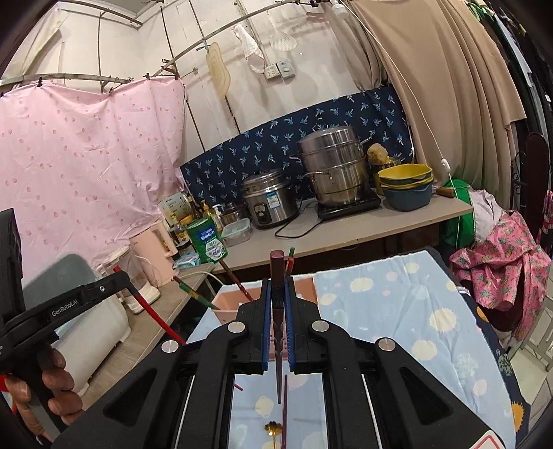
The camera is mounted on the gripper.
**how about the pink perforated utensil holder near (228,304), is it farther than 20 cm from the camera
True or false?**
true

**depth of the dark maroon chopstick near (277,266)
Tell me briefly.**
About 10.8 cm.

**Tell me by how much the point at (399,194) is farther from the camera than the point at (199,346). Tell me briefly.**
Around 62.2 cm, I think.

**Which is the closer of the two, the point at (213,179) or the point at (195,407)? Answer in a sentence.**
It's the point at (195,407).

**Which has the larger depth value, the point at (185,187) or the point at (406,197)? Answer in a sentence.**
The farther one is the point at (185,187).

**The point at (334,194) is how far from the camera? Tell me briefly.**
85.9 cm, roughly.

